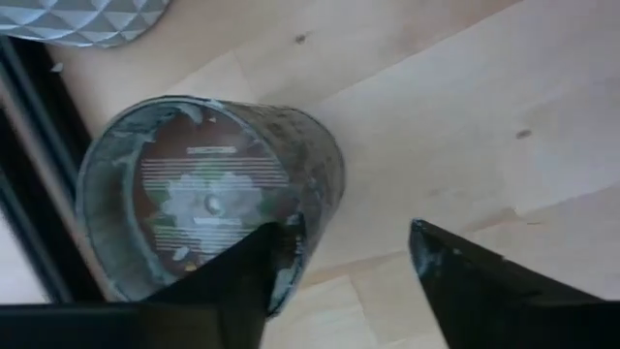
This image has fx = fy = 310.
Of the spot at (244, 309) and the spot at (542, 144), the one with the larger depth is the spot at (542, 144).
Measured from the camera, the spot at (557, 194) is 146 millimetres away.
Of the spot at (121, 237) and the spot at (386, 54), the one in front from the camera's view is the spot at (121, 237).
Going straight from the spot at (398, 168) to the spot at (121, 237) covers 125 millimetres.
The vector from the spot at (141, 143) to the spot at (557, 194) has a length of 180 millimetres.
As far as I can tell, the spot at (141, 143) is 109 millimetres from the camera.
